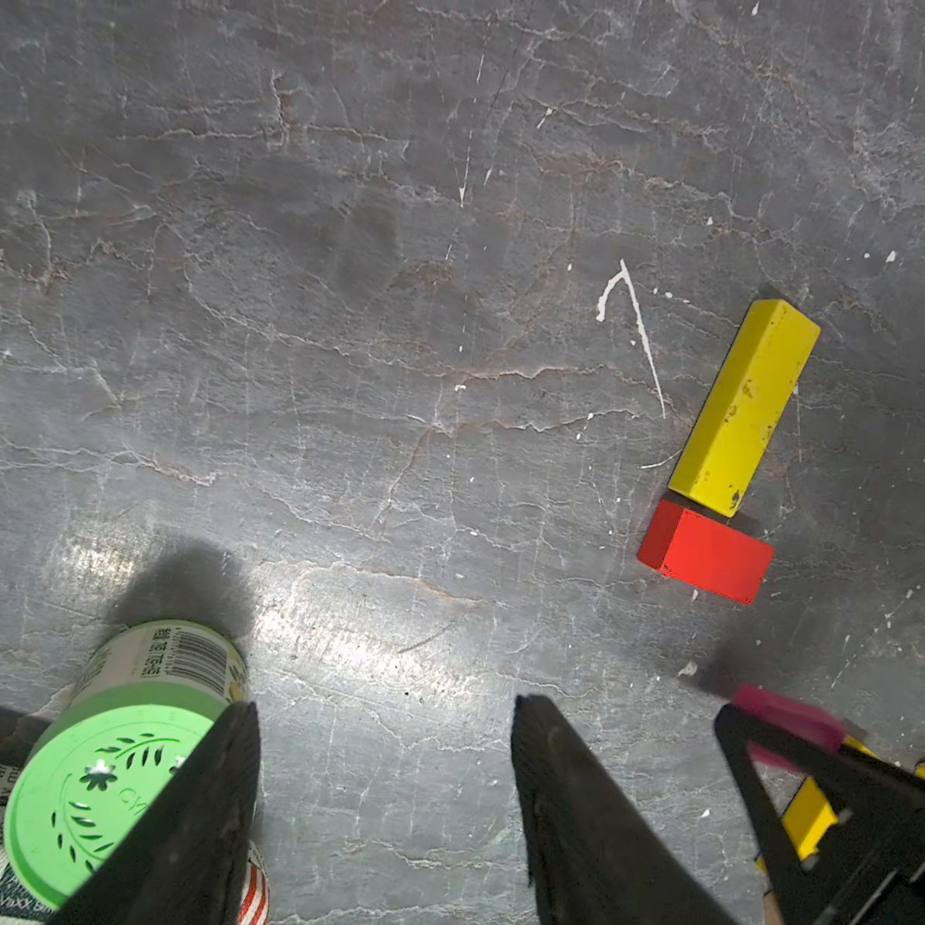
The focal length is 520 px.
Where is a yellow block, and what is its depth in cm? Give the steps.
Location: (767, 354)
Endpoints: (712, 388), (778, 419)
Size in the image = sqrt((778 - 712)^2 + (419 - 388)^2) = 73 px
True size ≈ 3.1 cm
Depth = focal length * true size / size in the image = 520 * 3.1 / 73 = 22.1 cm
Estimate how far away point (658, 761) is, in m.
0.267
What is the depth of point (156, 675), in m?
0.157
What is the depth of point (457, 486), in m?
0.214
